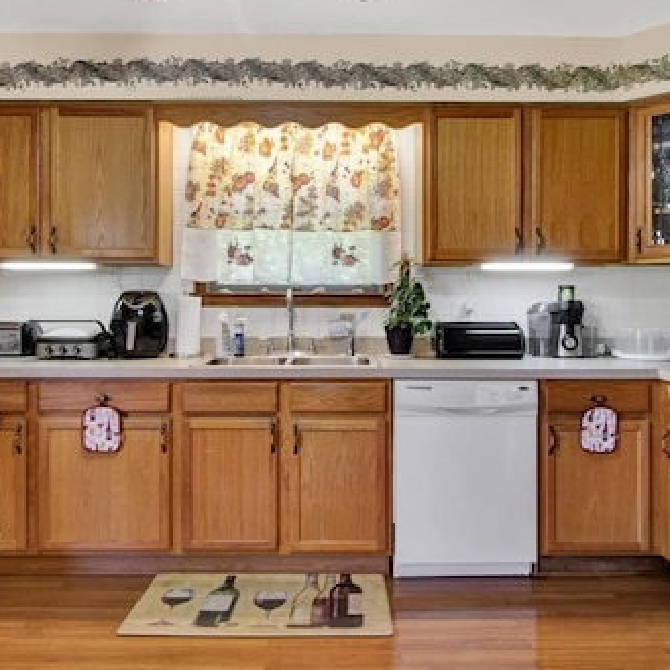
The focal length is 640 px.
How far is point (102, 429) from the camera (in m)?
2.742
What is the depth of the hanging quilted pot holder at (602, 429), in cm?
276.2
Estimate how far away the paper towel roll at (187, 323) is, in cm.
317.6
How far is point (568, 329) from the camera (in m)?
3.156
